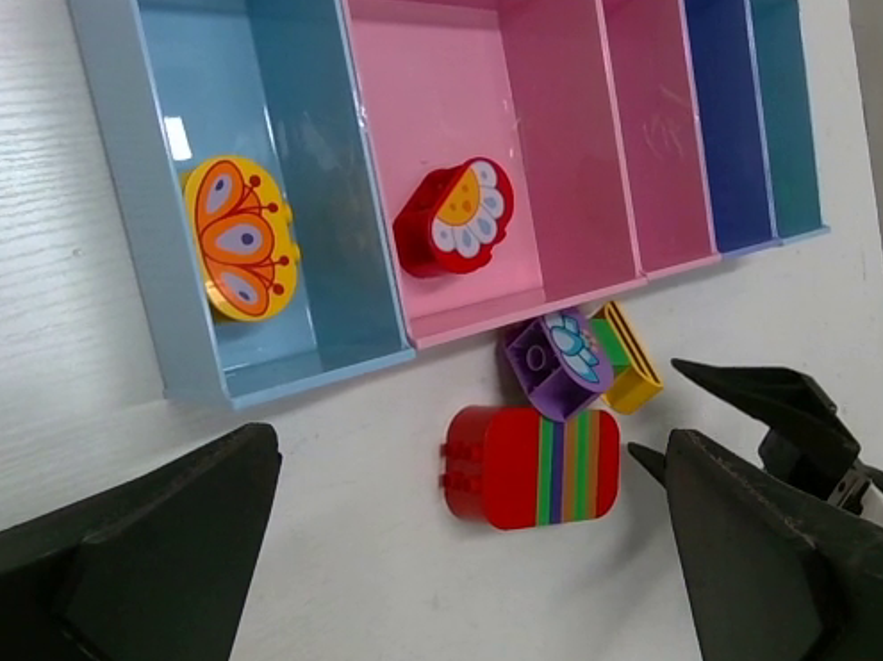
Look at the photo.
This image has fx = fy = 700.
To align with the gripper, the purple two-stud lego @ (555,357) must be shifted in the image frame to the left.
Seen from the camera, the offset of the purple two-stud lego @ (555,357) from the pink bin @ (477,36) is 4.2 centimeters right, 17.7 centimeters down and 1.5 centimeters back.
